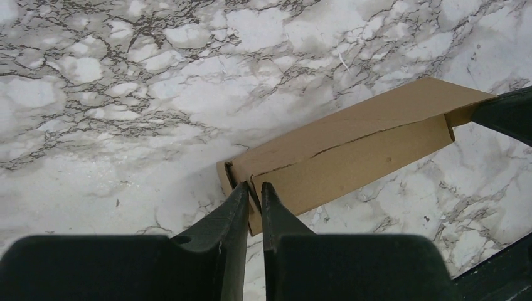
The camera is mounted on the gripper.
**Which side would I find the box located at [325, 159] on relative to my fingers, left or right?**
Right.

**How far back from the lens is the box? (in centimeters)**
Close to 18.3 cm.

